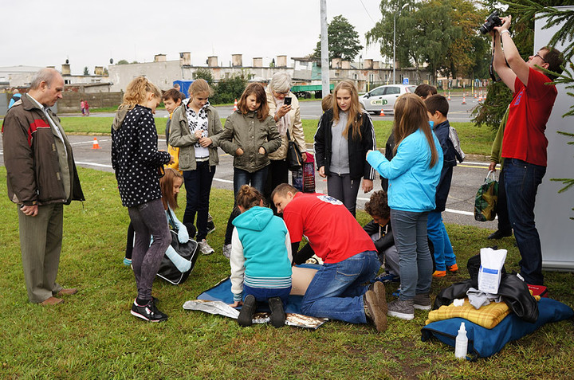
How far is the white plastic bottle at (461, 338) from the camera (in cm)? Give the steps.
Edges: (462, 322), (460, 359)
True size ≈ 25.0 cm
Size in pixels = √((462 - 460)² + (359 - 322)²) = 37 px
Focal length ≈ 500 px
Depth = focal length · true size / size in pixels = 500 · 25.0 / 37 = 337.8 cm
